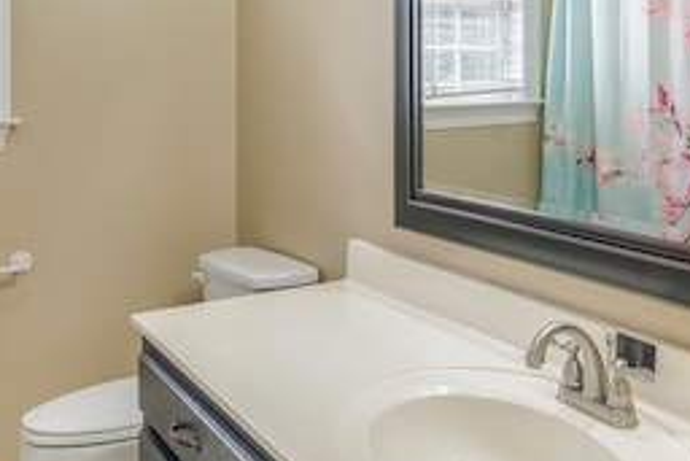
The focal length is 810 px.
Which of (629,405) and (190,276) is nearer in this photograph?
(629,405)

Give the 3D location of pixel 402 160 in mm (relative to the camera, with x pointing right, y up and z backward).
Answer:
(139, 168, -1874)

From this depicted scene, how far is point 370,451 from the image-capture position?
1.19m

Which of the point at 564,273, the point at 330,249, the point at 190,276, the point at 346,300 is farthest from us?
the point at 190,276

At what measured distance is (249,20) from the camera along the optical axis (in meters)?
2.67

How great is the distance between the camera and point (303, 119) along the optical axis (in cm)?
239

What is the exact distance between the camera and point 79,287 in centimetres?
266

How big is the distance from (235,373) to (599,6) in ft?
3.00

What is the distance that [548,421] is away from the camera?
1.28m

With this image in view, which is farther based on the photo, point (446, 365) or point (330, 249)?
point (330, 249)

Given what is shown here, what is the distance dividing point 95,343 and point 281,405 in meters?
1.54

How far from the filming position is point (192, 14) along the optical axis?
8.80 feet

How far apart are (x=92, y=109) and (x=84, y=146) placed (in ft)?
0.39

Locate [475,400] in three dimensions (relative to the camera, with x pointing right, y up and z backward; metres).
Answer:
(0.22, -0.27, -1.37)

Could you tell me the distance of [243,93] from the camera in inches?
108

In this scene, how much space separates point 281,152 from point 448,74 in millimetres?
904

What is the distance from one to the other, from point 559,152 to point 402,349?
485mm

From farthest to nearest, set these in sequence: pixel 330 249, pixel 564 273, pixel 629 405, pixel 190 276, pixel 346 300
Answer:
pixel 190 276 → pixel 330 249 → pixel 346 300 → pixel 564 273 → pixel 629 405

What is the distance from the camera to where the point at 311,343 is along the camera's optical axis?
1.63m

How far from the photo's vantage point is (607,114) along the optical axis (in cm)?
138

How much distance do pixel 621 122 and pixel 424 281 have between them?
0.61m

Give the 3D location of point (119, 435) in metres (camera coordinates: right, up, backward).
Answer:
(-0.54, -0.48, -2.13)
